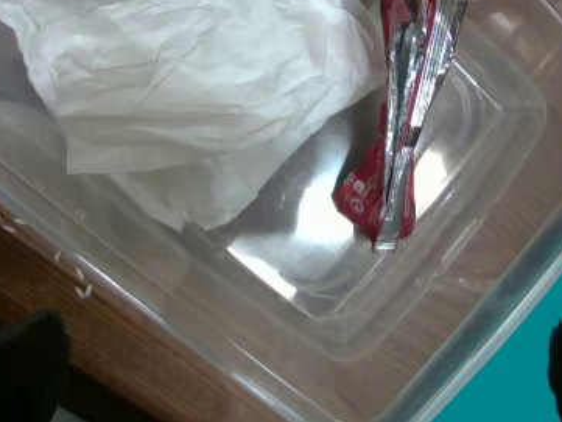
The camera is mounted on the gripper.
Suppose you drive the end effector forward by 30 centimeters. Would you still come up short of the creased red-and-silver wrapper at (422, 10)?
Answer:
Nope
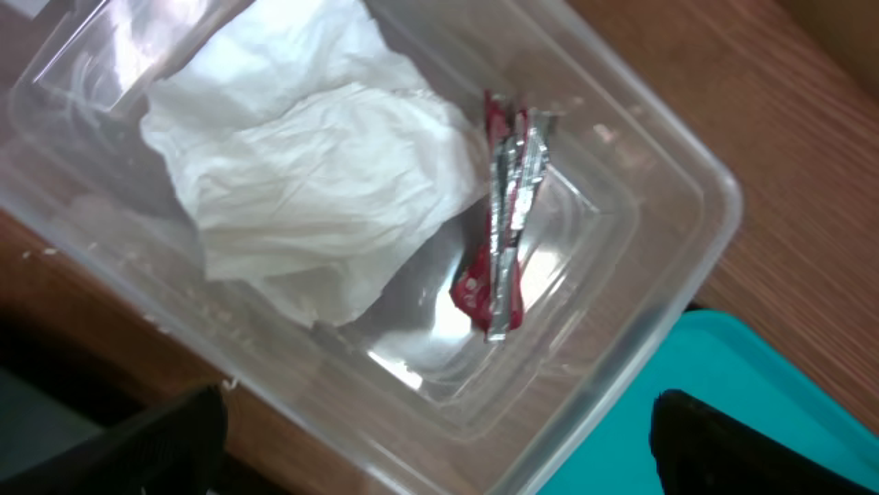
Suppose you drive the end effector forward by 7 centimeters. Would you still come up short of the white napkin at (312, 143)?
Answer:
Yep
